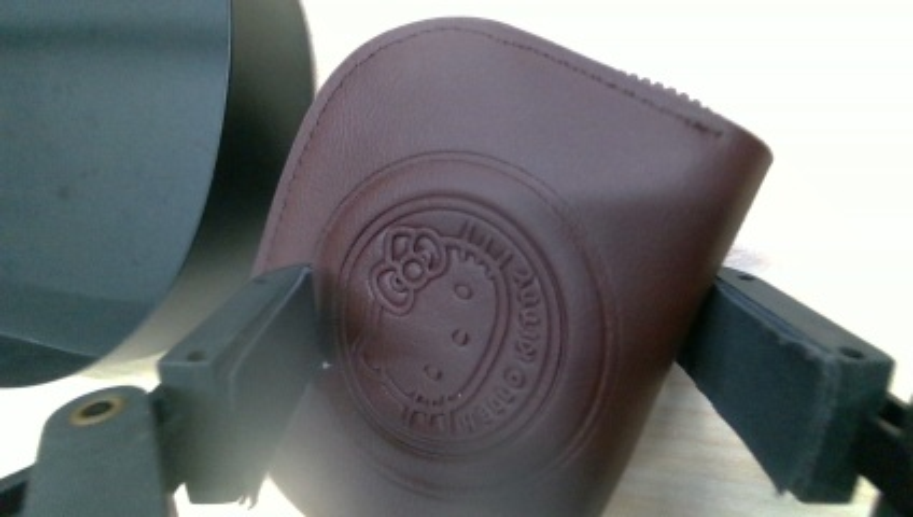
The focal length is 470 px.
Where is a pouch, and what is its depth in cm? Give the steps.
Position in the image: (474, 216)
Opposite edges: (274, 200), (657, 382)
Size in the image = √((657 - 274)² + (382 - 200)²) = 424 px
Real size ≈ 8.3 cm
Distance from the camera = focal length · real size / size in the image = 470 · 8.3 / 424 = 9.2 cm
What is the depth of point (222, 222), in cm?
10.6
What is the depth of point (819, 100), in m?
0.095
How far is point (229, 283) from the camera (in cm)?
10.9
